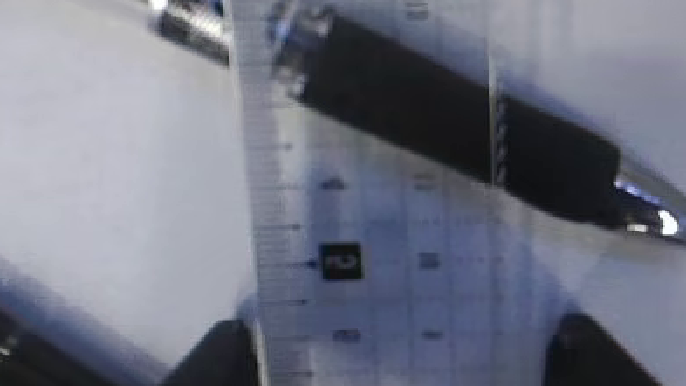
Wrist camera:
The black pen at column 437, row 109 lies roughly 4 cm from the fingertips.
